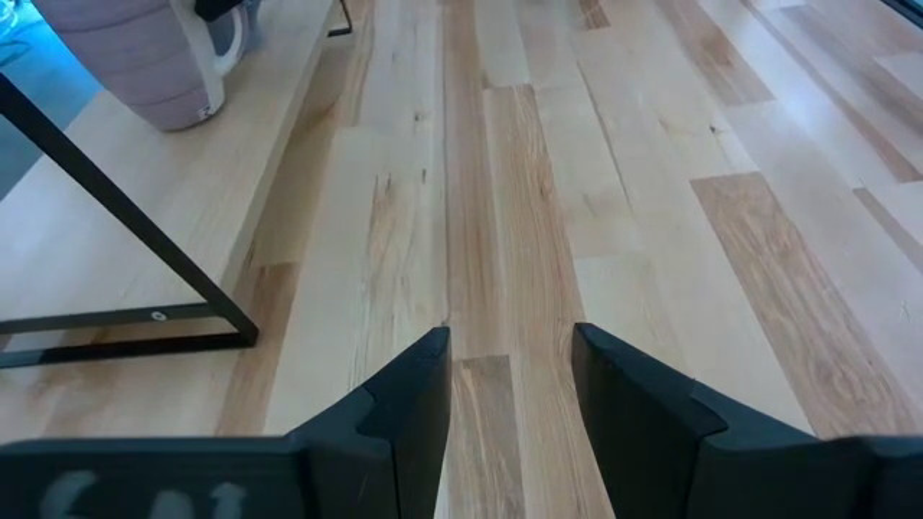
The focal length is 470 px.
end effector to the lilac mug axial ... 23 cm.
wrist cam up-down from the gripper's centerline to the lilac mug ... 9 cm up.
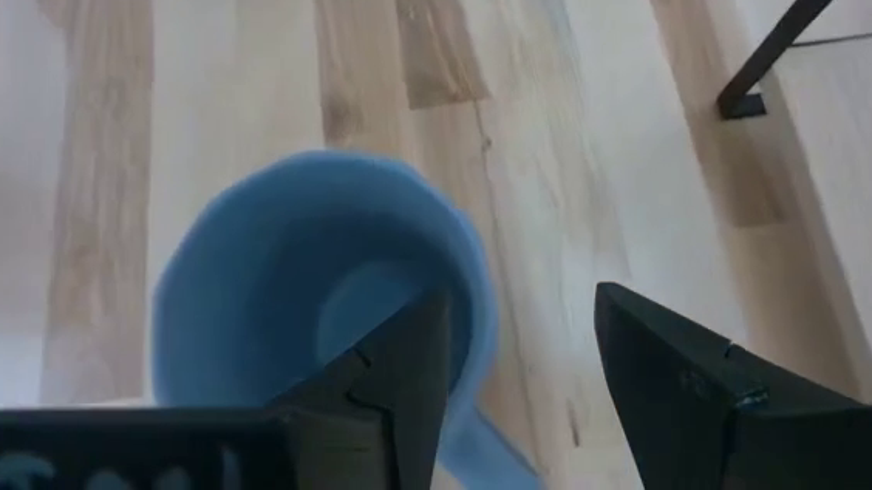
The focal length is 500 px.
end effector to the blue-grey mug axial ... 7 cm.
